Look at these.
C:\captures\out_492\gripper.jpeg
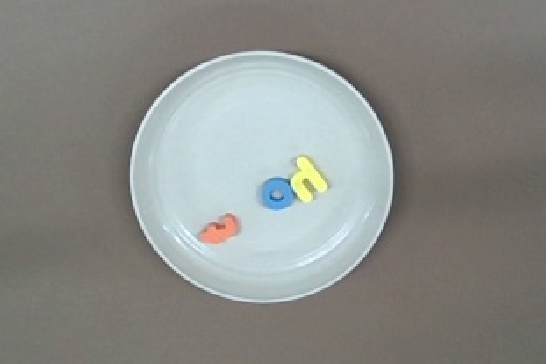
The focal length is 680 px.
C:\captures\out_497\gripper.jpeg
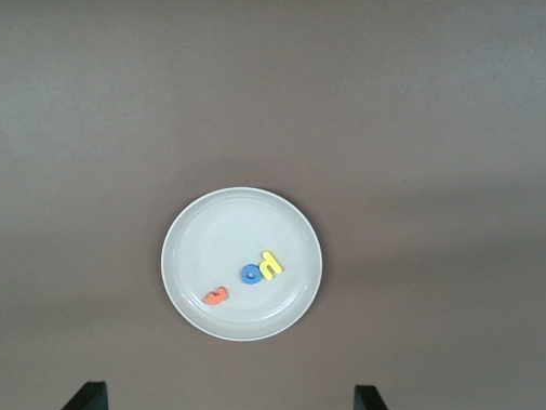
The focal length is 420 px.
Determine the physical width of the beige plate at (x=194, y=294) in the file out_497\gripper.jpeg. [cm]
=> Maybe 19.9 cm.
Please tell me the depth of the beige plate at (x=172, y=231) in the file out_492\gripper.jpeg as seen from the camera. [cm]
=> Maybe 53.7 cm.
